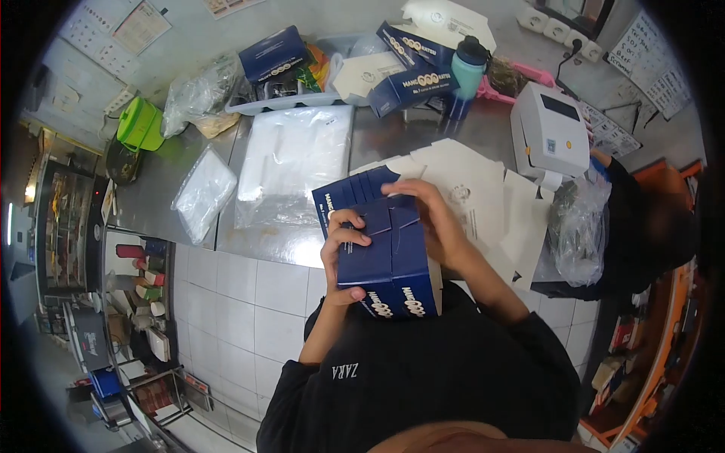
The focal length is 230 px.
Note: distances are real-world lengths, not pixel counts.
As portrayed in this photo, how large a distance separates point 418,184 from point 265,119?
1.950 feet

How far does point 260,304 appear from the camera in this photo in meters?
1.472

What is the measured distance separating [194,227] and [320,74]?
614 millimetres

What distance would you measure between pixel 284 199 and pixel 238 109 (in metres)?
0.364

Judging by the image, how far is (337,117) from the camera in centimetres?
59.0

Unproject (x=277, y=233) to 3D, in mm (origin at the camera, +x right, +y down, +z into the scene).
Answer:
(-218, 21, 587)

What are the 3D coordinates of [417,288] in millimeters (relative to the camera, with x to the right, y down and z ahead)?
(60, 65, 232)

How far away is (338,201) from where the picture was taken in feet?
1.469

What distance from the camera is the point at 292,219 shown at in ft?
1.908

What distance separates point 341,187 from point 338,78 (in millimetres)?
253

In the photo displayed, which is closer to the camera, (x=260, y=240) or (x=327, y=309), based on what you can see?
(x=327, y=309)

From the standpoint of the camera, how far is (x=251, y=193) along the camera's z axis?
60.9 cm

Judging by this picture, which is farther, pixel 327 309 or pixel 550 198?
pixel 550 198

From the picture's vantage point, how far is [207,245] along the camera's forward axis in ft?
2.075

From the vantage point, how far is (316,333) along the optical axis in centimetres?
33.7

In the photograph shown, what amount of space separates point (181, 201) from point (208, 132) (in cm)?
27.0

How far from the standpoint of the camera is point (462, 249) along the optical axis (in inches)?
10.79

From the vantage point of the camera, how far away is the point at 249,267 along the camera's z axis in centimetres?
151.7

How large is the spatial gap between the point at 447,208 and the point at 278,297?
144.1 centimetres

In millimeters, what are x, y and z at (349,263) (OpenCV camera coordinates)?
(-12, 41, 251)
